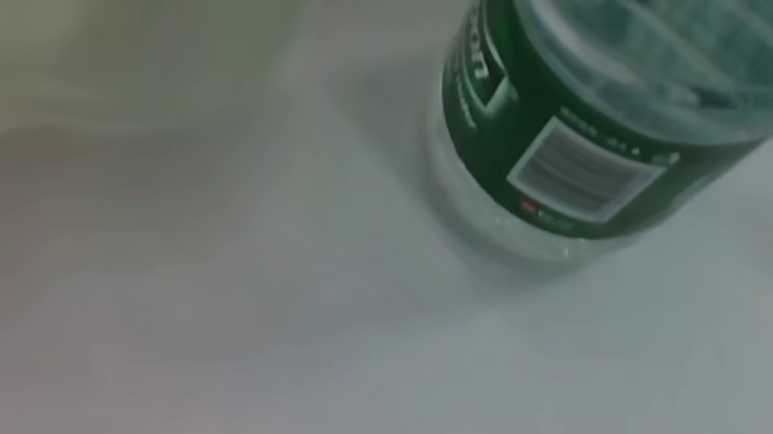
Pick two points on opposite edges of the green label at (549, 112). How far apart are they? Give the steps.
Physical span ≈ 5.2 cm
Endpoints: (459, 40), (672, 210)
Span in pixels = √((672 − 459)² + (210 − 40)²) = 273 px
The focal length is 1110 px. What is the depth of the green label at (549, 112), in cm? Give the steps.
Distance from the camera = focal length × physical span / span in pixels = 1110 × 5.2 / 273 = 21.1 cm
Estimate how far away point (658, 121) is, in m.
0.176
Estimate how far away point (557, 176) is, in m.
0.204
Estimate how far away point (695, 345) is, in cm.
25.4
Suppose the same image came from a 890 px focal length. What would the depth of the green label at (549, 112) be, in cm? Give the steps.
Distance from the camera = focal length × physical span / span in pixels = 890 × 5.2 / 273 = 17.0 cm
